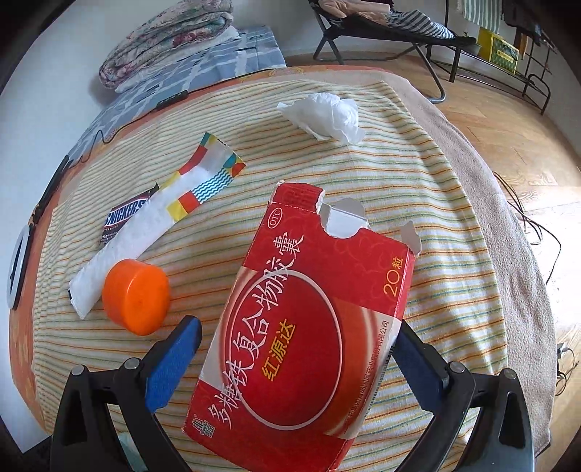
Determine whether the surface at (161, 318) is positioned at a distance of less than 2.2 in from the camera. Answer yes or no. No
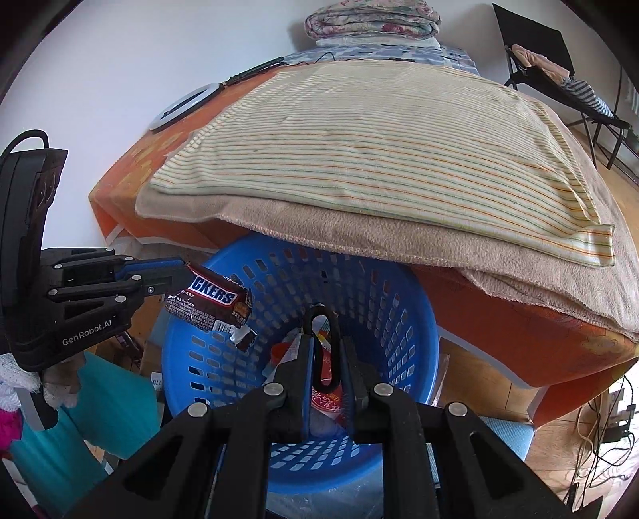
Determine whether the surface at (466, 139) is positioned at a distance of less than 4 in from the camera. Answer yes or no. No
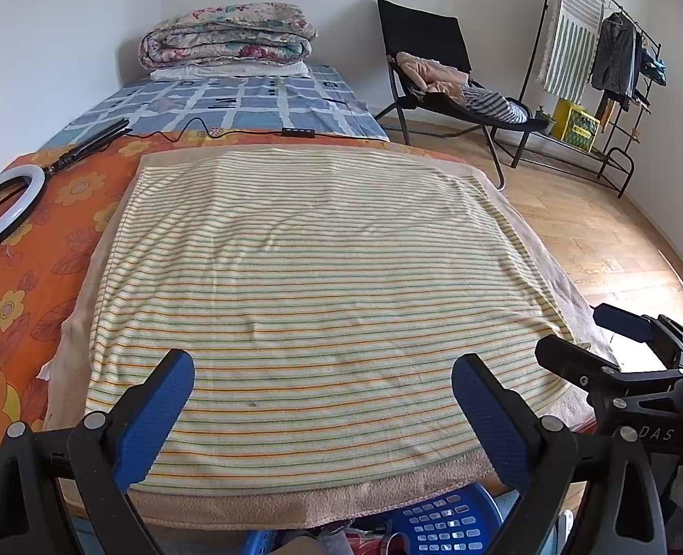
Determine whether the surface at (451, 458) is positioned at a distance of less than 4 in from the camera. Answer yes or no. No
